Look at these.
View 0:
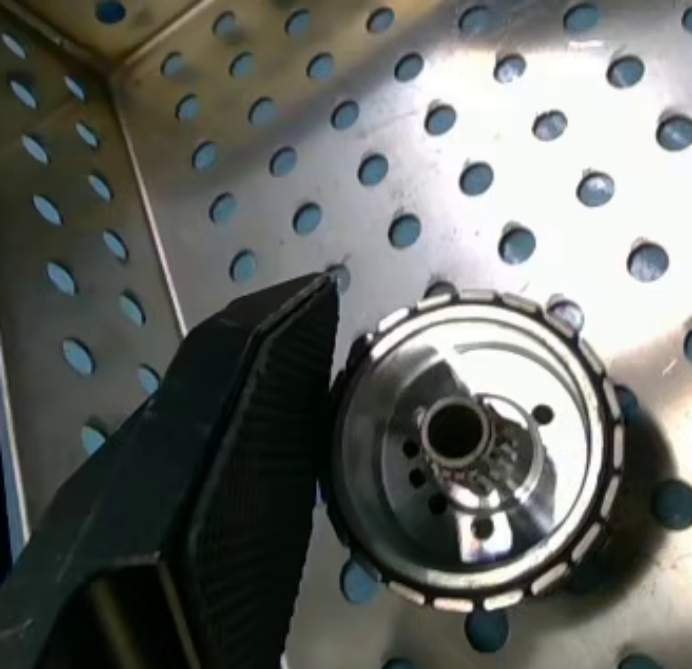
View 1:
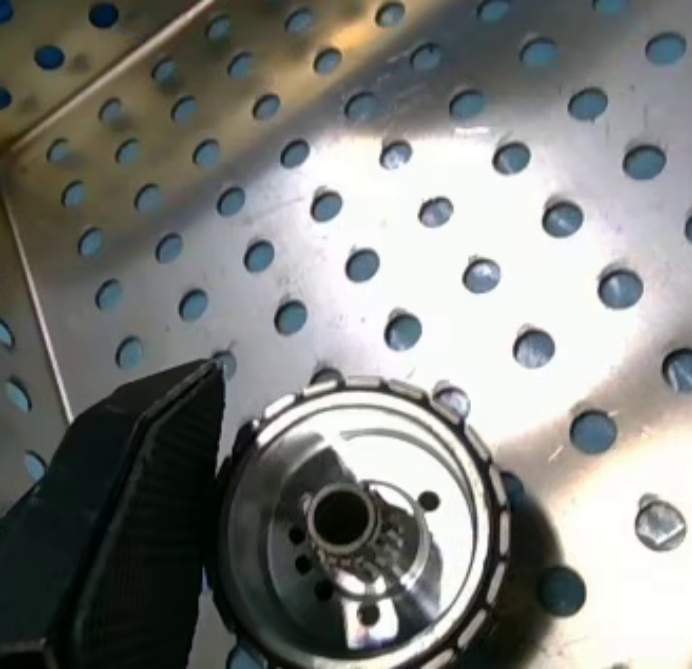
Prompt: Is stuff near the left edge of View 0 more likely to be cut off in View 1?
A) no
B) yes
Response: B) yes

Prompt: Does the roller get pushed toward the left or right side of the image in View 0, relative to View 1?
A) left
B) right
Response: B) right

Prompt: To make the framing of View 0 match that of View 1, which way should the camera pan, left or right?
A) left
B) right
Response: B) right

